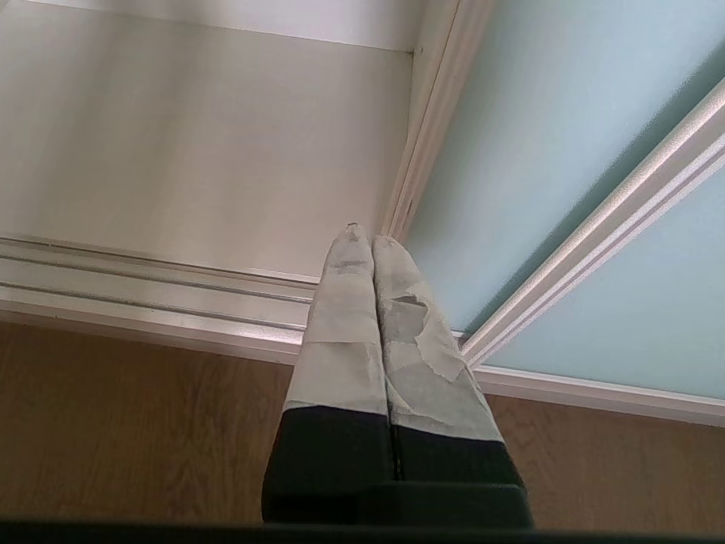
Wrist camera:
Can you tell how far the track at (63, 279) is from the camera? Don't guess: give "unknown" if it isn't shown.

61.8 centimetres

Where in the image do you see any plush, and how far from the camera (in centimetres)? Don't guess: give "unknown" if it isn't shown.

unknown

